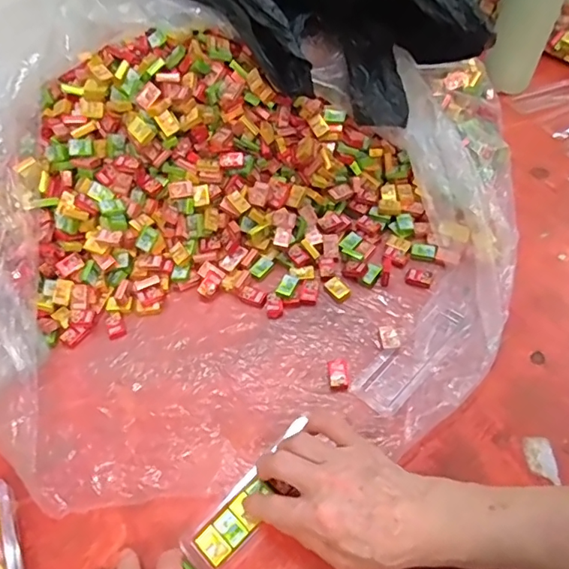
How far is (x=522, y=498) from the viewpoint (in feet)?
1.14

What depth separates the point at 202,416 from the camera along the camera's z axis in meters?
0.45

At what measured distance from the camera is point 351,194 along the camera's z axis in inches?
22.83

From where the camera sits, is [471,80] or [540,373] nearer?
[540,373]

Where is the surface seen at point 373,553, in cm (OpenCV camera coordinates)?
(5.9, 17.9, 33.8)

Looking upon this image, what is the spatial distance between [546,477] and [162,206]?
0.45 meters

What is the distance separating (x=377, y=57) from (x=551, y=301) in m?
0.33

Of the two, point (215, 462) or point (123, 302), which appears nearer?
point (215, 462)

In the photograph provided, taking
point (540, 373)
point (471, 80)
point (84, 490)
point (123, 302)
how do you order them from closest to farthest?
point (84, 490) → point (540, 373) → point (123, 302) → point (471, 80)

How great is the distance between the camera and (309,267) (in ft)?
1.79

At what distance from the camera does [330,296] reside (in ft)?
1.74

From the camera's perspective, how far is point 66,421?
0.46 meters

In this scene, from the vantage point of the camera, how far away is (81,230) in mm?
530

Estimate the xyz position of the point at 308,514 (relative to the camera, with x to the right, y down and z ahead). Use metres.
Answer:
(0.016, 0.158, 0.347)

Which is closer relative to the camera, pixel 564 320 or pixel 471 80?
pixel 564 320

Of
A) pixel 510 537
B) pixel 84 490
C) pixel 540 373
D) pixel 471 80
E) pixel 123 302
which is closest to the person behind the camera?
pixel 510 537

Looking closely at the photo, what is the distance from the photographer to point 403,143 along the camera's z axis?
563mm

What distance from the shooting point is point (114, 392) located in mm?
471

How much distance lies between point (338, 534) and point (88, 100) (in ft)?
1.62

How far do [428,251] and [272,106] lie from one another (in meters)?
0.23

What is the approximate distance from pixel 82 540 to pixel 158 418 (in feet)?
0.35

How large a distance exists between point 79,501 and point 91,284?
21.4 cm

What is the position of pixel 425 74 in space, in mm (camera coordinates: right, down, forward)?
(183, -272, 657)
